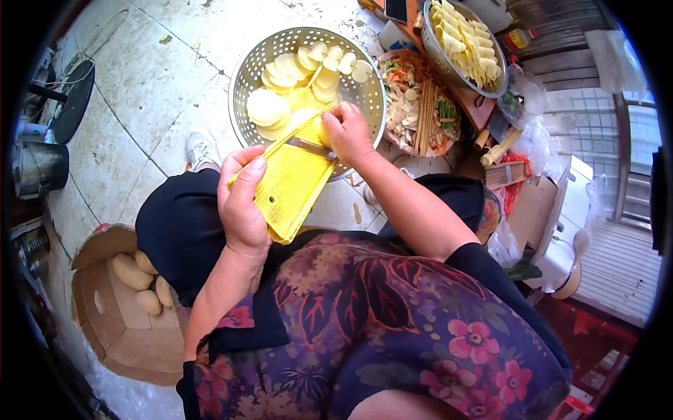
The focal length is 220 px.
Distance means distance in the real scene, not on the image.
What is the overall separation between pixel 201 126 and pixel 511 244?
1.255 m

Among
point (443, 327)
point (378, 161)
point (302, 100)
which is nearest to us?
point (443, 327)

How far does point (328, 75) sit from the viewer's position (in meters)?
0.428

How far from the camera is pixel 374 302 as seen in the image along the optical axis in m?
0.171

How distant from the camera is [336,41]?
38.4cm

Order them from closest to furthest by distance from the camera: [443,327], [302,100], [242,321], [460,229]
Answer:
[443,327], [242,321], [460,229], [302,100]

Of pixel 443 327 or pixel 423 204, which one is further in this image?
pixel 423 204

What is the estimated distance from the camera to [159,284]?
45.3cm

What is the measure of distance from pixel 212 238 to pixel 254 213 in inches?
3.16

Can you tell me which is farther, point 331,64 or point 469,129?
point 469,129

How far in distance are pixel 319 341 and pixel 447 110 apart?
72.2 centimetres

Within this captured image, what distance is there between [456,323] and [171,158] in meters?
0.832

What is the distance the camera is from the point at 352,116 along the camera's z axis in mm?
344

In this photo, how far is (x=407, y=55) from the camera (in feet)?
1.919

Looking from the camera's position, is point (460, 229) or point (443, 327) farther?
point (460, 229)

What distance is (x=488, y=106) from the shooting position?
60.3 centimetres

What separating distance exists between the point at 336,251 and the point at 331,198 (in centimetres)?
53.6

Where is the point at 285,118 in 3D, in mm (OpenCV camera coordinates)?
(-114, -176, 422)

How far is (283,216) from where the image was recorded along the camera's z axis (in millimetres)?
253

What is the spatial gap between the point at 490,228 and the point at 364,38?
0.847 meters

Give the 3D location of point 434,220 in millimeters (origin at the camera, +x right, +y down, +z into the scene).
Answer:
(130, 25, 274)

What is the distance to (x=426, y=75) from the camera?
1.926 ft

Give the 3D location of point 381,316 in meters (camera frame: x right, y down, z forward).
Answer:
(0.035, 0.095, 0.157)
